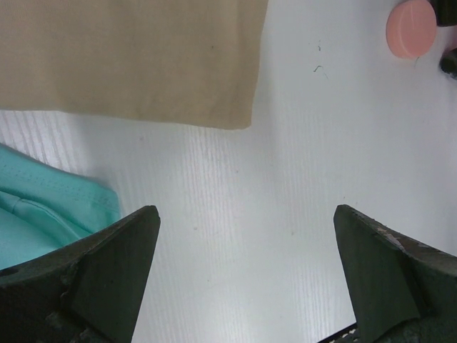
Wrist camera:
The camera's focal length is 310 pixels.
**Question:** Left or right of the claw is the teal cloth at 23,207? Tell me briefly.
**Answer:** That's left.

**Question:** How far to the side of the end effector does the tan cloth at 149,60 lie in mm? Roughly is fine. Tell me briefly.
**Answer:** 63 mm left, approximately.

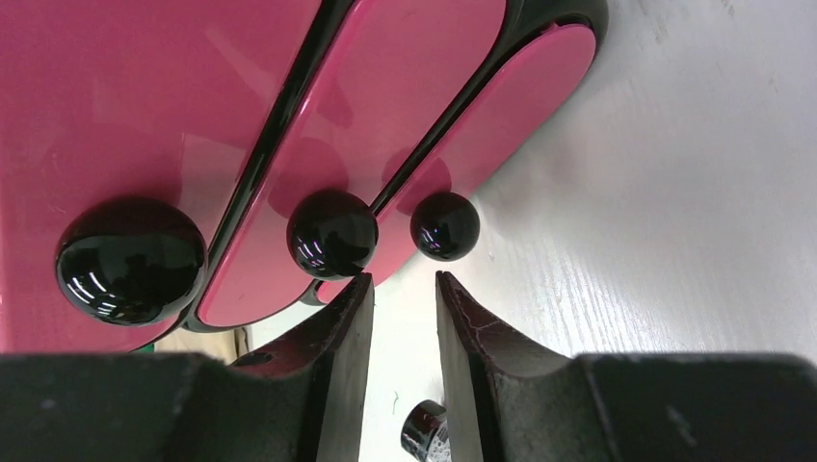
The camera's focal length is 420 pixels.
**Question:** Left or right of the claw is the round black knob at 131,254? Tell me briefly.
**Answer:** That's left.

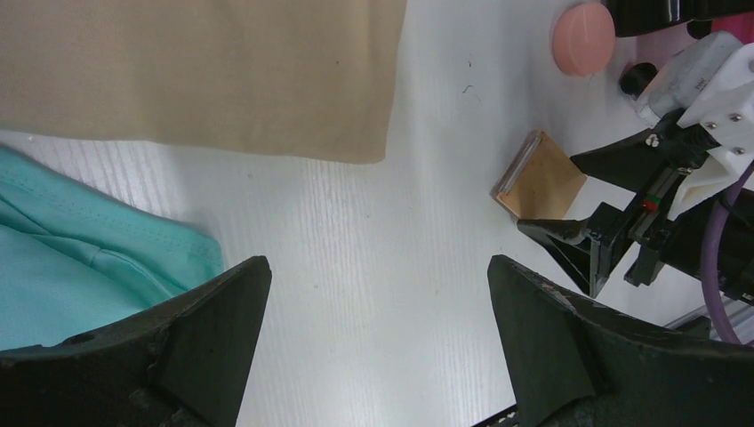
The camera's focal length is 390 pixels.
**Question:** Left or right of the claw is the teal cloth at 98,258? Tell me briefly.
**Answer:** That's left.

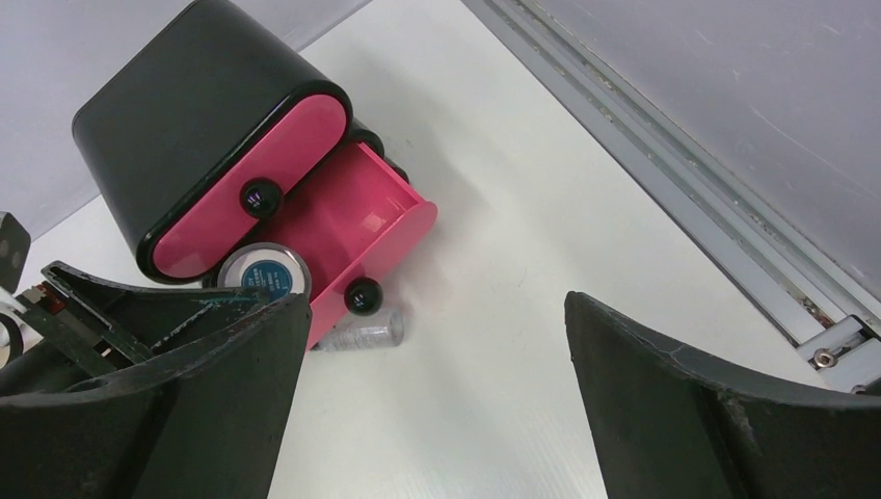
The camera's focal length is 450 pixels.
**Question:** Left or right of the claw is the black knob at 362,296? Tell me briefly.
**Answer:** That's left.

